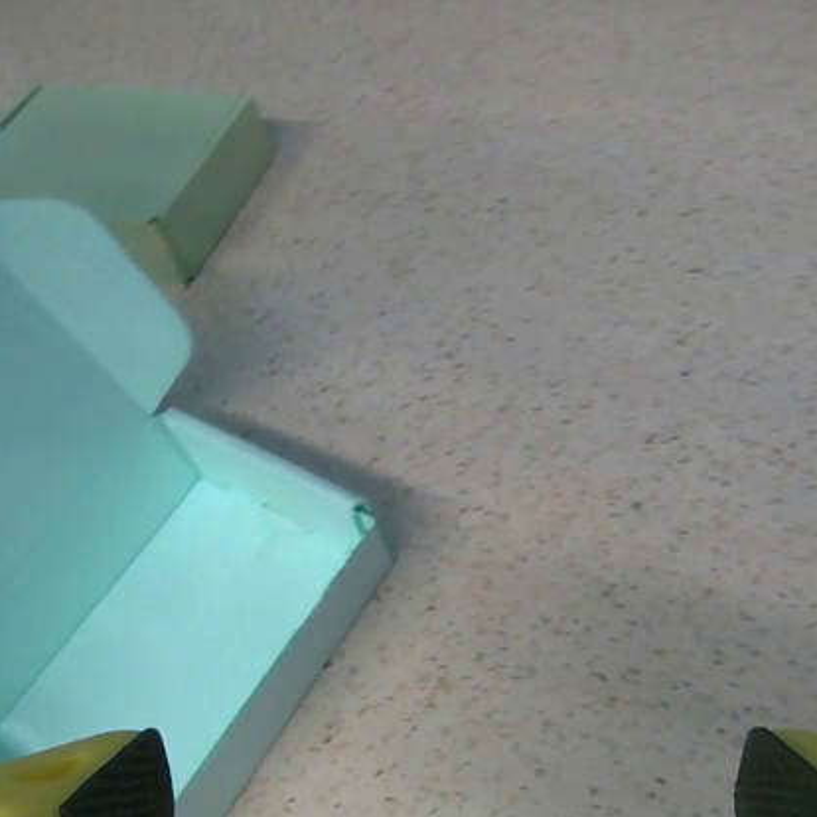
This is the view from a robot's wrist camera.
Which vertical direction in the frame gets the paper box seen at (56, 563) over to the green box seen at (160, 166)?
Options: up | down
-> up
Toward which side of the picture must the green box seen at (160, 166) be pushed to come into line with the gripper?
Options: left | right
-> right
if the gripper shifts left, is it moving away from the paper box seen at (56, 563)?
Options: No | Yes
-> No
